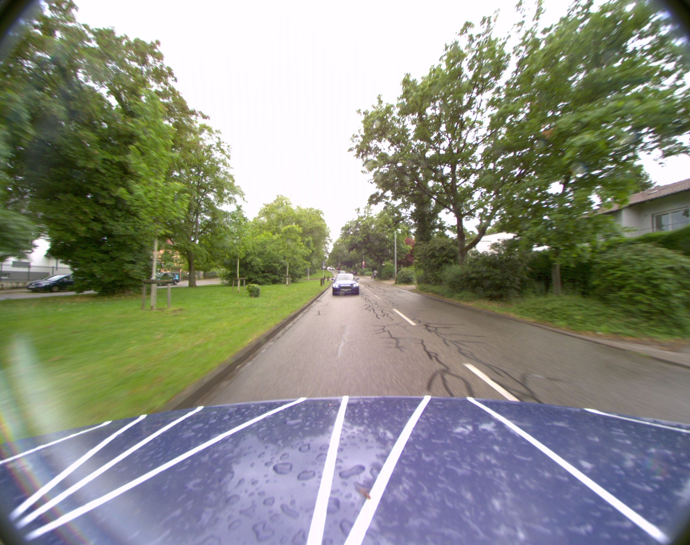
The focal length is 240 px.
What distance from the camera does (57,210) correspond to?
10737 millimetres

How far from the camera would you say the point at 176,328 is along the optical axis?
6.59 m

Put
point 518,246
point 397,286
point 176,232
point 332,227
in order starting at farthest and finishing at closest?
point 332,227 > point 397,286 > point 176,232 > point 518,246

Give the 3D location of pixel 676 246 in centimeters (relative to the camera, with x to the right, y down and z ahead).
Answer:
(1029, -90, 756)

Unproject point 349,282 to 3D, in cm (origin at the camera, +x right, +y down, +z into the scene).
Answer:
(21, 51, 1742)

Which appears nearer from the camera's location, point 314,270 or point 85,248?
point 85,248

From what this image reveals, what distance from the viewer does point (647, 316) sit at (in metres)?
5.81

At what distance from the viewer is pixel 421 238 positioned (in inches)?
791

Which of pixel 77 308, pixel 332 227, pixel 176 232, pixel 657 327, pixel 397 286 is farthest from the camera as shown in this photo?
pixel 332 227

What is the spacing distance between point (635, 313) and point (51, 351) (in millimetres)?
12831

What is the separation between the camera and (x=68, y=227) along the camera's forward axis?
12836mm

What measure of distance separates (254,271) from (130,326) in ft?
74.1

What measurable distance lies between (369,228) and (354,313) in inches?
1146

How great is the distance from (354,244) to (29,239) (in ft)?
125

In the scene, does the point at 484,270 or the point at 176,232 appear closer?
the point at 484,270

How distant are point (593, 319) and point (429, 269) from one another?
11857 millimetres

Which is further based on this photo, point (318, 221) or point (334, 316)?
point (318, 221)

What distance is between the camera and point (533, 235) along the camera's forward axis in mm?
7413

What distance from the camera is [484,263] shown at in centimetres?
1117

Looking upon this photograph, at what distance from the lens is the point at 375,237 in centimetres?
3650

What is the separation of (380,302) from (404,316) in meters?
3.79

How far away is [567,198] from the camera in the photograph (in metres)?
7.56

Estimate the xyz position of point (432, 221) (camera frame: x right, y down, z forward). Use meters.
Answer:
(7.43, -4.67, 21.01)
